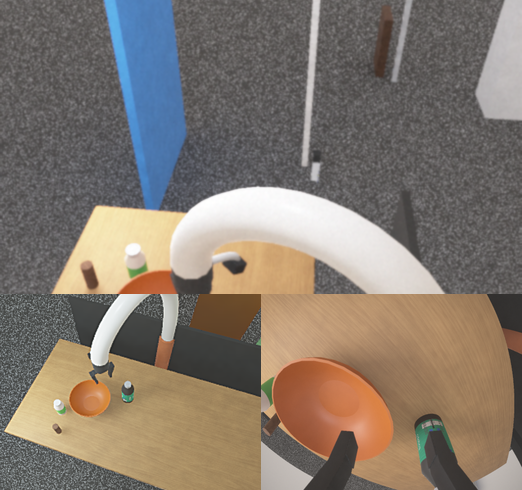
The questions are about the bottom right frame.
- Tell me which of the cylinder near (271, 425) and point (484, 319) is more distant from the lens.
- The cylinder near (271, 425)
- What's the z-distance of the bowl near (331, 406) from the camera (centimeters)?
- Around 21.9 cm
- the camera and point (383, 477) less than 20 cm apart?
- No
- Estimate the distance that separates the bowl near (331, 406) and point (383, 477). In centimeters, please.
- Around 36.3 cm
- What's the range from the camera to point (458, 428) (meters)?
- Around 0.258 m
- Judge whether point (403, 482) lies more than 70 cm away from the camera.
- No
